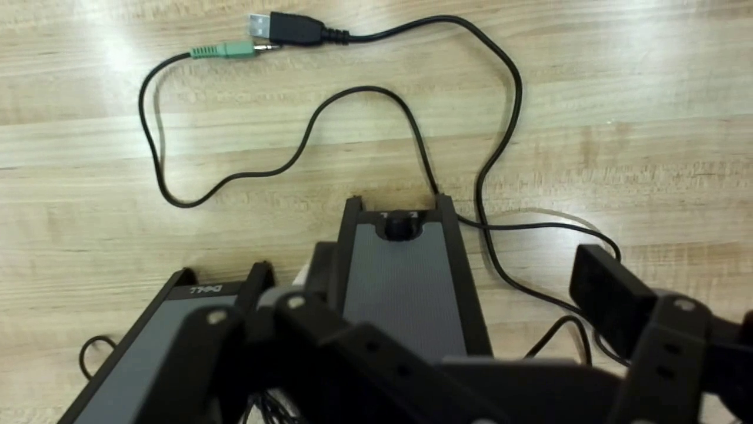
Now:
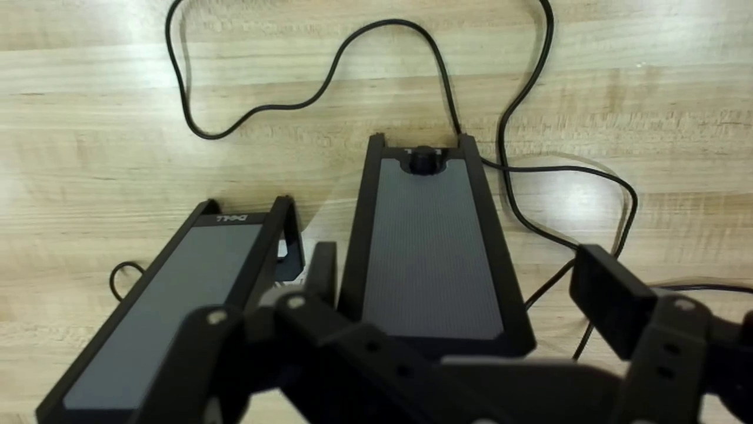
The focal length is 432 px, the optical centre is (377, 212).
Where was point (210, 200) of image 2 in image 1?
[186, 269]
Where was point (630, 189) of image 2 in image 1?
[612, 243]
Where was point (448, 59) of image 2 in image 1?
[421, 121]
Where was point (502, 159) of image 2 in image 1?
[481, 217]
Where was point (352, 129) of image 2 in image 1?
[329, 192]
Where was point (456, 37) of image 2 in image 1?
[428, 101]
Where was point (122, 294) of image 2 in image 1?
[92, 370]
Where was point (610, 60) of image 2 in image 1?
[580, 118]
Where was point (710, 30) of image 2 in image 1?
[674, 87]
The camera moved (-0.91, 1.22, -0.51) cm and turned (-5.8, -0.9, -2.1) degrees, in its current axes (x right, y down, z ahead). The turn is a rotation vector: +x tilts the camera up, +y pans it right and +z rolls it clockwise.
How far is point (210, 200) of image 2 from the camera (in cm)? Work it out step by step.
Match in image 1: (186, 269)
Lens distortion: small
Corrected for the turn = (186, 269) rotated by (5.8, 0.9, 2.1) degrees = (194, 218)
Disparity in y = 218 - 200 = 18 px
Pixels from centre = 218 - 212 = 6 px
Depth = (focal length · move down - pixels from centre · move ahead) / disparity = (432 · 1.22 - 6 · (-0.51)) / 18 = (527.04 - (-3.06)) / 18 = 530.1 / 18 = 29.5 cm
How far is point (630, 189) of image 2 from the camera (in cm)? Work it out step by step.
Match in image 1: (612, 243)
Lens distortion: small
Corrected for the turn = (612, 243) rotated by (5.8, 0.9, 2.1) degrees = (620, 208)
Disparity in y = 208 - 189 = 19 px
Pixels from centre = 208 - 212 = -4 px
Depth = (focal length · move down - pixels from centre · move ahead) / disparity = (432 · 1.22 - (-4) · (-0.51)) / 19 = (527.04 - 2.04) / 19 = 525 / 19 = 27.6 cm
